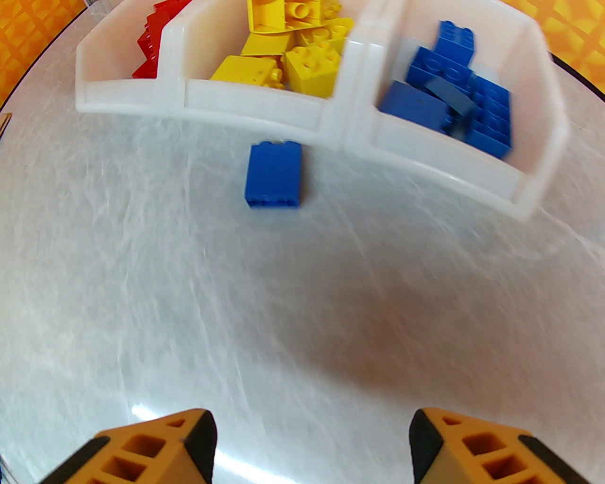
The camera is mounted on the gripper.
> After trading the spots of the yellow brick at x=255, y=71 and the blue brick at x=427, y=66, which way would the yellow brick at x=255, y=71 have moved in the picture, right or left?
Right
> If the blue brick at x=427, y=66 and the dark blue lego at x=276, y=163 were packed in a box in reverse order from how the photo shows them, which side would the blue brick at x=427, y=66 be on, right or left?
Left
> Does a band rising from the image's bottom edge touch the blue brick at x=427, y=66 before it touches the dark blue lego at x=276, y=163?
No
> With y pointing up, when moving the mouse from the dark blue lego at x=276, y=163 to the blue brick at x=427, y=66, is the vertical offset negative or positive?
Positive
